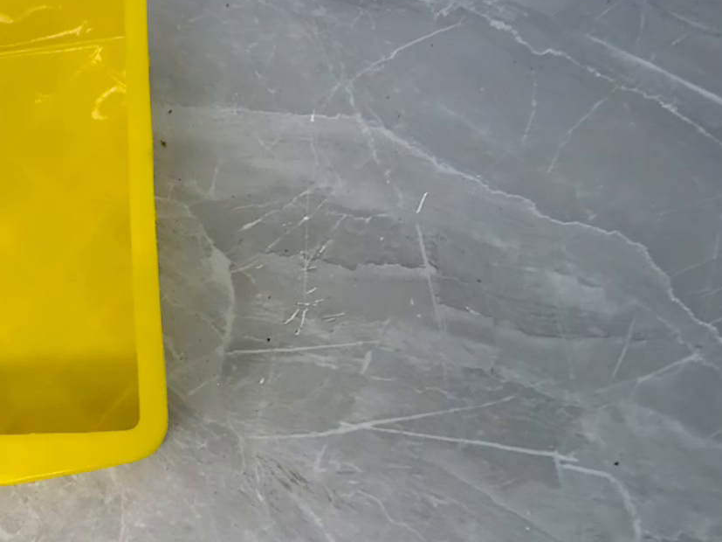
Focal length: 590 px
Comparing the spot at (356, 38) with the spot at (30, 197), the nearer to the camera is the spot at (30, 197).
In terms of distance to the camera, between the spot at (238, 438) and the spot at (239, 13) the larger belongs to the spot at (239, 13).
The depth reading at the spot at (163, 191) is 303 mm.
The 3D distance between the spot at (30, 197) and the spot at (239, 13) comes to 158 mm.
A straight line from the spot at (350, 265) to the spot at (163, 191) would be 103 mm long.
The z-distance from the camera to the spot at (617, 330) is 322 mm.
